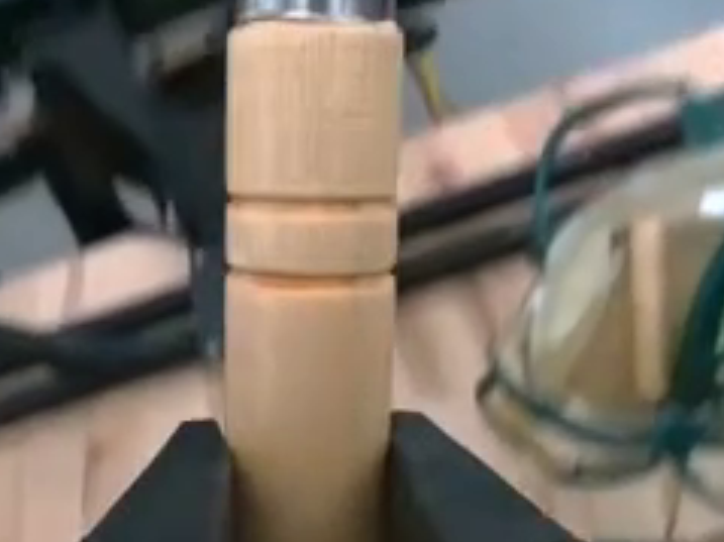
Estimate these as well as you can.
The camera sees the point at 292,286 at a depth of 9 centimeters.
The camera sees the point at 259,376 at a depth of 10 centimeters.
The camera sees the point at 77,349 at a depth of 69 centimeters.
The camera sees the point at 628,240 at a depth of 53 centimeters.
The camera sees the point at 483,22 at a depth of 265 centimeters.
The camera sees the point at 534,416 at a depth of 44 centimeters.
